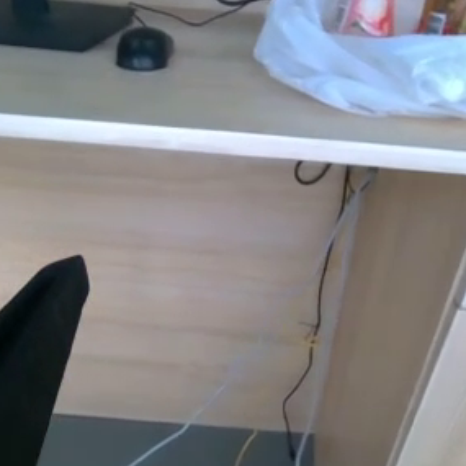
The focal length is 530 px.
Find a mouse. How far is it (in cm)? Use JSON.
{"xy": [146, 41], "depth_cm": 50.7}
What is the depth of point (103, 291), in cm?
107.1
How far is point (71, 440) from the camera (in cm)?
124.0
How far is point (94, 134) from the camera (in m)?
0.390
